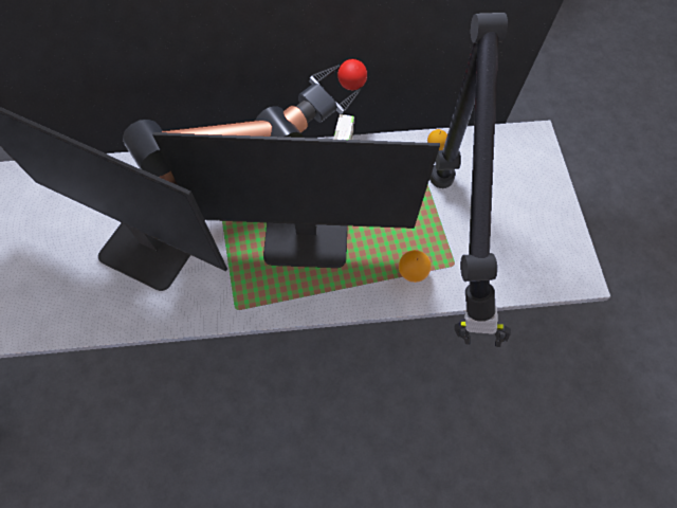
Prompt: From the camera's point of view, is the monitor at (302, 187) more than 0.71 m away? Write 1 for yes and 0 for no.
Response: 1

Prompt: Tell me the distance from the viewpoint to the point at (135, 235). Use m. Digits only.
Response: 1.31

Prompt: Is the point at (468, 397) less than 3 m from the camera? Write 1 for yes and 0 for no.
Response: 1

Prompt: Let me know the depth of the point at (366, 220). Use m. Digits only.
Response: 1.27

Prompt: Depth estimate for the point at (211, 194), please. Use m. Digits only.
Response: 1.19

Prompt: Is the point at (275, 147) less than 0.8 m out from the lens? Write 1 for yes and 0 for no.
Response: 0

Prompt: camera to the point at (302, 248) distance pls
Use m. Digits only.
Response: 1.36

